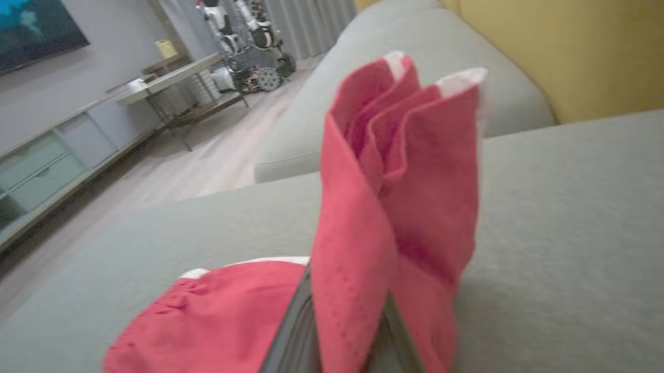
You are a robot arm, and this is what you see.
Depth check: is the point at (99, 133) in front of the point at (371, 20) from the camera's point of view? Format: JSON
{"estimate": false}
camera to the point at (560, 223) distance pls
Answer in metres. Format: JSON
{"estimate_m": 0.2}
Is the point at (653, 296) nearer to the point the photo was taken from than the point at (120, 92)? Format: JSON
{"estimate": true}
Quick sanity check: the point at (63, 233) more than 0.8 metres out from the camera? Format: JSON
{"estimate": true}
Is the camera more than 0.082 metres away from the point at (618, 354)? Format: JSON
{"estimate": true}
